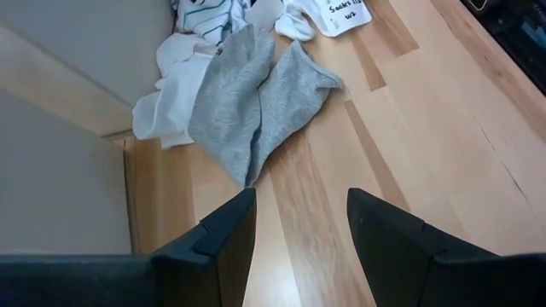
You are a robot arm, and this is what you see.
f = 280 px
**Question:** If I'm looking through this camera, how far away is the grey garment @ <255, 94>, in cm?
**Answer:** 29.7cm

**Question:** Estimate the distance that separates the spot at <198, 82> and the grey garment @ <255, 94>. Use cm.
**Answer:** 6.7cm

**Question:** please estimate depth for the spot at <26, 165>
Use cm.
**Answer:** 22.4cm

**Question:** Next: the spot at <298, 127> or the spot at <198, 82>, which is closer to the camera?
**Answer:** the spot at <298, 127>

